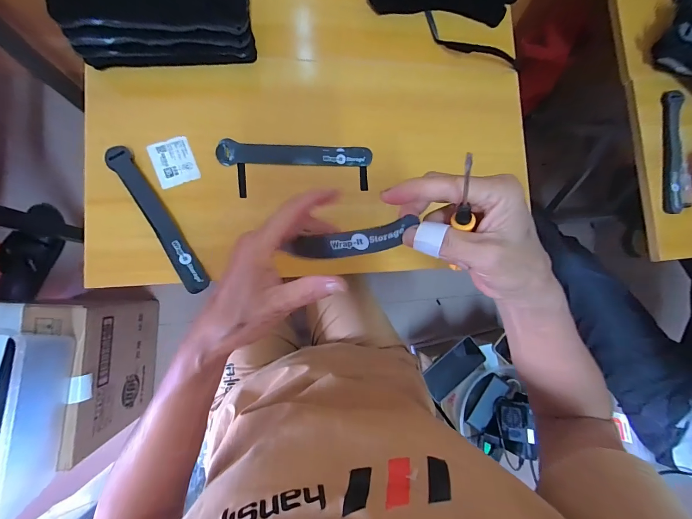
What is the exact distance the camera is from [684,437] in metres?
0.571

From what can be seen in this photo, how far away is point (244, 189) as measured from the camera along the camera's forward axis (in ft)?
1.389

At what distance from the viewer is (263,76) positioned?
1.555 ft

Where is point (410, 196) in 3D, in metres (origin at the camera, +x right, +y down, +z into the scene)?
(0.042, -0.040, 0.206)

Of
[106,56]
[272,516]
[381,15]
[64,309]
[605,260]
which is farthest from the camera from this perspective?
[605,260]

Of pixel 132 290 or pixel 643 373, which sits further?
pixel 132 290

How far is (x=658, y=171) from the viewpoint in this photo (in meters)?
0.505

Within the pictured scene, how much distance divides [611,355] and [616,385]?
2.53 inches

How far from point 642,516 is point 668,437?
0.619m

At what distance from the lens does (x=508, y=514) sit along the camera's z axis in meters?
0.197

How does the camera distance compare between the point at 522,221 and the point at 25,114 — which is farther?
the point at 25,114

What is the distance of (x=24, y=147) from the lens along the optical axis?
887mm

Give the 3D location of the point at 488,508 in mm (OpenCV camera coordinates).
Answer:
(92, 160, 200)

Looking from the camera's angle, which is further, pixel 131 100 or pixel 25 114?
pixel 25 114

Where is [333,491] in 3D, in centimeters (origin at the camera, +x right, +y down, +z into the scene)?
(-0.8, 15.6, 21.2)

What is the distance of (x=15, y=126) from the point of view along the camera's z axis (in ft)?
2.855

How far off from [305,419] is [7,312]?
619 mm

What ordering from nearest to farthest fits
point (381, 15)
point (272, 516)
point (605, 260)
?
point (272, 516), point (381, 15), point (605, 260)

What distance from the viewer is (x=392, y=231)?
0.710 ft

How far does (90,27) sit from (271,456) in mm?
481

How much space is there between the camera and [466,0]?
0.470 meters

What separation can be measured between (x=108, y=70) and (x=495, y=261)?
510mm

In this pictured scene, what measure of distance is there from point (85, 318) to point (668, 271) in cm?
129.9
